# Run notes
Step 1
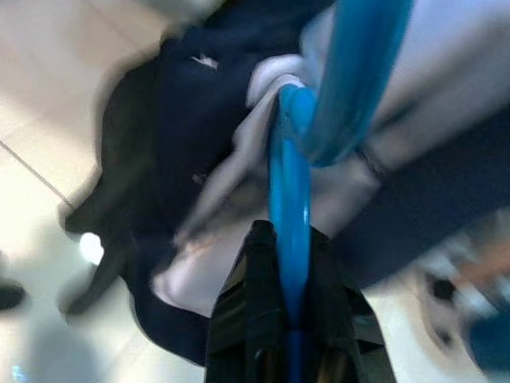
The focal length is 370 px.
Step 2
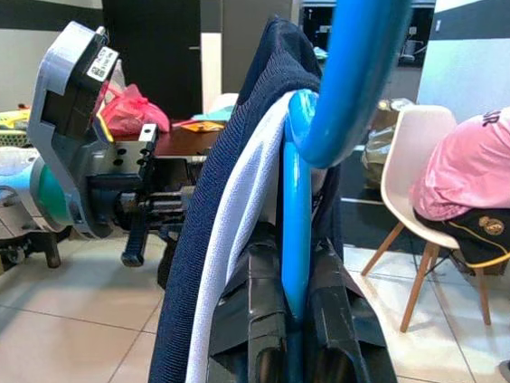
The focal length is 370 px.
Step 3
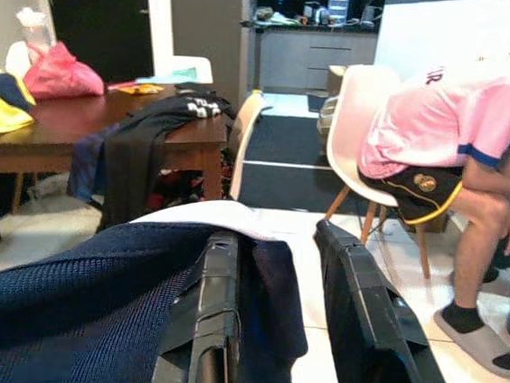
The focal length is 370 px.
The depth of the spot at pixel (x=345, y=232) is 10.0 cm.
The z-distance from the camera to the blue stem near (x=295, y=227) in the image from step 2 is 7.8 cm.
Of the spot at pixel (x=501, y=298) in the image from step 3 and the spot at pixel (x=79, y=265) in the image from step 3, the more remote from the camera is the spot at pixel (x=501, y=298) in the image from step 3.
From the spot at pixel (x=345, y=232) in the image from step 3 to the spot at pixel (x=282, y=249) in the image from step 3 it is 1.8 cm.
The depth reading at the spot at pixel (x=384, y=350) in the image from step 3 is 6.4 cm.
